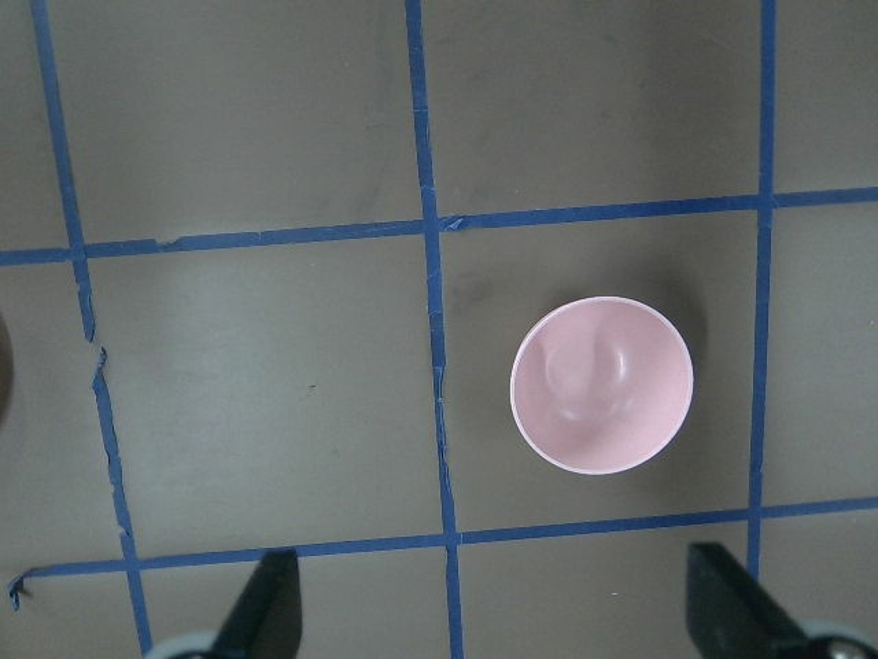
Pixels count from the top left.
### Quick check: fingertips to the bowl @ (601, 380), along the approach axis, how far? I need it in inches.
12.0 in

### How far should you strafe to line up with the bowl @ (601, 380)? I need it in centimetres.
10.2 cm to the right

